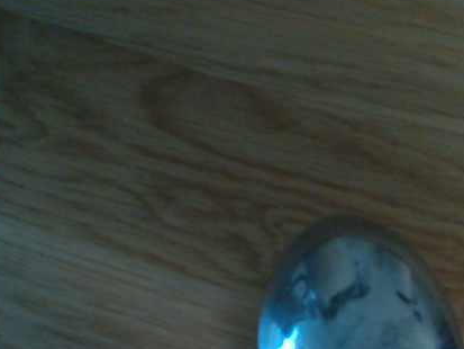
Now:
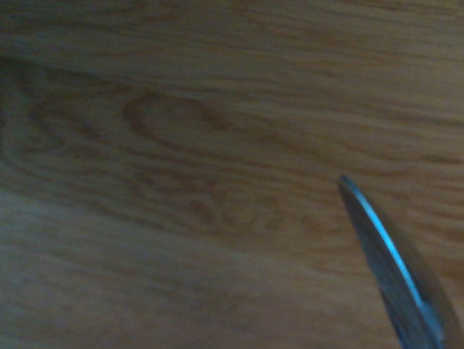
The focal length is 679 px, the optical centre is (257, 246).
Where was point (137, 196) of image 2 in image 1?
[151, 219]
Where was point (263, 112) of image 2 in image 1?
[341, 110]
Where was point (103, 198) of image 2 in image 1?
[100, 219]
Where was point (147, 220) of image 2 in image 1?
[164, 255]
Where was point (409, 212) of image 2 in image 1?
out of view
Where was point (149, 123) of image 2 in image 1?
[175, 114]
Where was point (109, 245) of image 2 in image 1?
[104, 290]
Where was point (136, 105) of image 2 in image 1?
[156, 86]
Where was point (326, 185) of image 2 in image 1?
[427, 221]
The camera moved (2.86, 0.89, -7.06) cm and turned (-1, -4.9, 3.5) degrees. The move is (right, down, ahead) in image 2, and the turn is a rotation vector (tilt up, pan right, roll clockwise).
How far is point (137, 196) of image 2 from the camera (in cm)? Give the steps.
Same point in image 1: (151, 219)
Lens distortion: small
Without the rotation = (151, 219) rotated by (1, 4.9, -3.5) degrees = (208, 212)
Disparity in x = 208 − 137 = 71 px
Pixels from centre = 208 − 257 = -49 px
Depth = (focal length × move right − pixels from centre × move ahead) / disparity = (679 × 2.86 − (-49) × (-7.06)) / 71 = (1941.94 − 345.94) / 71 = 1596 / 71 = 22.5 cm
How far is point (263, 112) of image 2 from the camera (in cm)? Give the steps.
Same point in image 1: (341, 110)
Lens distortion: small
Without the rotation = (341, 110) rotated by (1, 4.9, -3.5) degrees = (392, 89)
Disparity in x = 392 − 263 = 129 px
Pixels from centre = 392 − 257 = 135 px
Depth = (focal length × move right − pixels from centre × move ahead) / disparity = (679 × 2.86 − 135 × (-7.06)) / 129 = (1941.94 − (-953.1)) / 129 = 2895.04 / 129 = 22.4 cm
